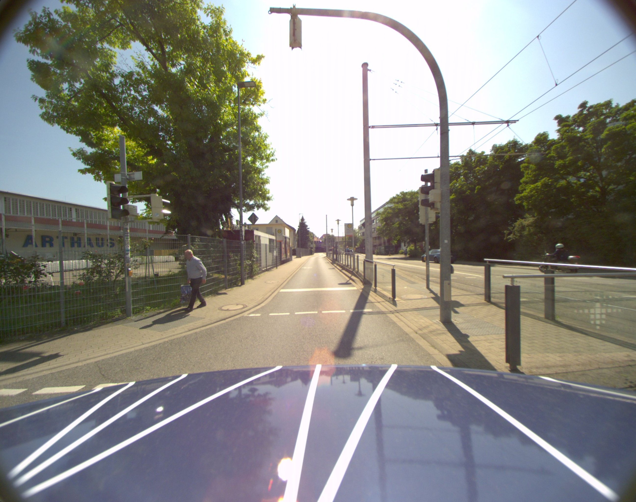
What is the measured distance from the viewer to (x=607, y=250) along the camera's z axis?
42.4 ft

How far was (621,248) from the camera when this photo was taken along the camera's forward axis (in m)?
12.9

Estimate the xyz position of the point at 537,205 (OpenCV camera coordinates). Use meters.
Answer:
(14.88, -3.27, 15.22)

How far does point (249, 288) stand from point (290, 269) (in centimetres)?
938

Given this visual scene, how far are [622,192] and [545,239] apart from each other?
499 centimetres

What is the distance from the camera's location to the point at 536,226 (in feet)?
53.8

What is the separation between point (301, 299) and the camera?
784cm

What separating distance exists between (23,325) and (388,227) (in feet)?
135

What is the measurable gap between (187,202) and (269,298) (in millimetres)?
7551

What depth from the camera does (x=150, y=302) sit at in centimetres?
711

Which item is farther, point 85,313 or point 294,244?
point 294,244

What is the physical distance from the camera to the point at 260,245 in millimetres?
14816

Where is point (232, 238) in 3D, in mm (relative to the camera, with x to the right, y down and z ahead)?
(-5946, -1052, 15317)

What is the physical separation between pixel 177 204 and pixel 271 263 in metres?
8.10

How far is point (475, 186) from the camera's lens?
28.6 m

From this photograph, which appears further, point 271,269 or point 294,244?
point 294,244

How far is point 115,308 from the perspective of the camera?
6.48 meters

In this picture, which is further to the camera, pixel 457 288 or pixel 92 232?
pixel 92 232

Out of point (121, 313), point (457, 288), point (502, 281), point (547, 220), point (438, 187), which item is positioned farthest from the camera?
point (547, 220)

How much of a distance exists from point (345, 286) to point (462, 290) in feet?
14.2

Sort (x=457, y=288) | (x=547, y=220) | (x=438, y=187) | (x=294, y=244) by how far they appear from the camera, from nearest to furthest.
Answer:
(x=438, y=187)
(x=457, y=288)
(x=547, y=220)
(x=294, y=244)

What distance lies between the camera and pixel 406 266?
54.4 feet

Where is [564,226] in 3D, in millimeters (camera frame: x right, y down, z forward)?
(17713, -1969, 16093)
